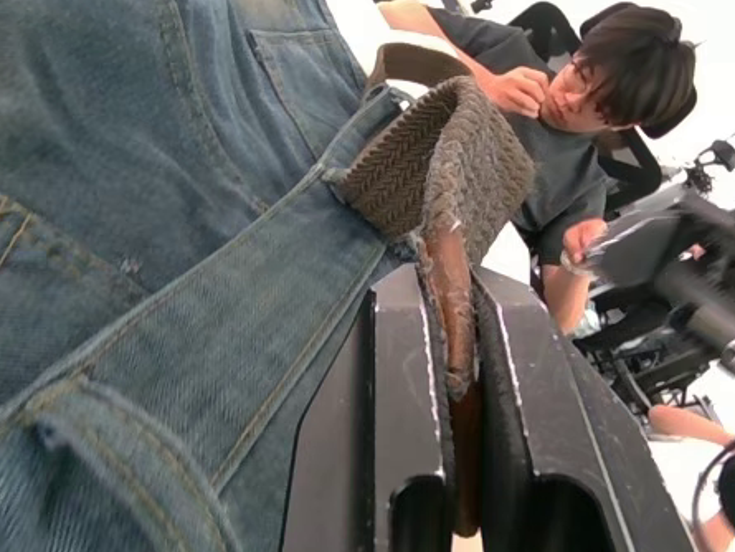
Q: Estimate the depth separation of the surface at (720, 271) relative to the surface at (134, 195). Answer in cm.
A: 3.1 centimetres.
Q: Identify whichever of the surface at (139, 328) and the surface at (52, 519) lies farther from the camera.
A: The surface at (139, 328).
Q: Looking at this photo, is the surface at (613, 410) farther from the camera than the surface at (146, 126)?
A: Nope.
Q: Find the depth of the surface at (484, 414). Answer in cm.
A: 7.3 centimetres.
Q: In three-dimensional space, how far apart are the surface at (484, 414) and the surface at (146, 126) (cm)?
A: 15.8 centimetres.
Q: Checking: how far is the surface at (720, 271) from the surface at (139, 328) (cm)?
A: 18.4 centimetres.
